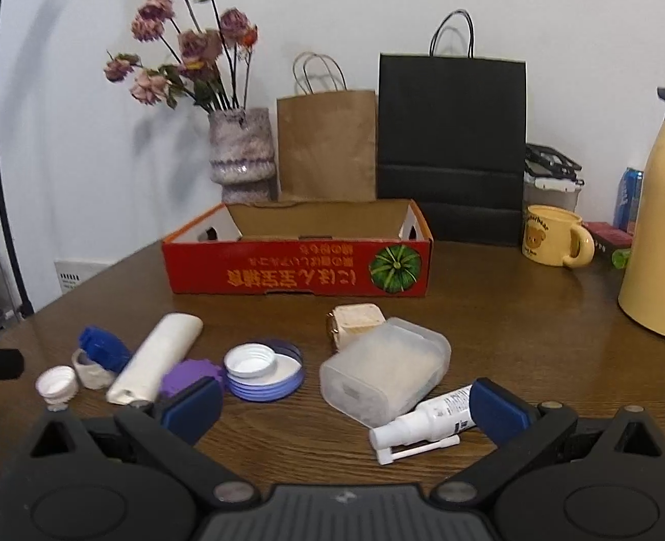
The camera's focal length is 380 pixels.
Can you measure the wooden table at pixel <524, 330> to the beige plug at pixel <356, 323>? (Unit: mm) Use a full sentence. A straight line from the wooden table at pixel <524, 330> to the beige plug at pixel <356, 323> would be 184 mm long.
How much more depth does the wooden table at pixel <524, 330> have than the white spray bottle at pixel <423, 420>? (Unit: mm) Use a full sentence. The additional distance from the camera to the wooden table at pixel <524, 330>, beyond the white spray bottle at pixel <423, 420>, is 136 mm.
Can you tell if the point at <193, 271> is more than 700 mm away from the camera? Write 1 for yes and 0 for no. 0
depth from camera for the beige plug at pixel <356, 323>
(Unit: mm) Use a full sentence. Looking through the camera, the beige plug at pixel <356, 323> is about 322 mm away.
I'd like to know the distance between the brown paper bag at pixel <325, 141> and the yellow mug at pixel <553, 236>. (Unit: mm) Use a full sentence. The 3D distance between the brown paper bag at pixel <325, 141> and the yellow mug at pixel <553, 236> comes to 439 mm.
From the camera's point of view, which is nearer: the red cardboard box at pixel <294, 274> or the black paper bag at pixel <450, 141>? Use a full sentence. Between the red cardboard box at pixel <294, 274> and the black paper bag at pixel <450, 141>, the one closer to the camera is the red cardboard box.
What distance separates the brown paper bag at pixel <325, 141> from the camera? (Unit: mm) Use a full sentence. In this image, the depth of the brown paper bag at pixel <325, 141> is roughly 692 mm.
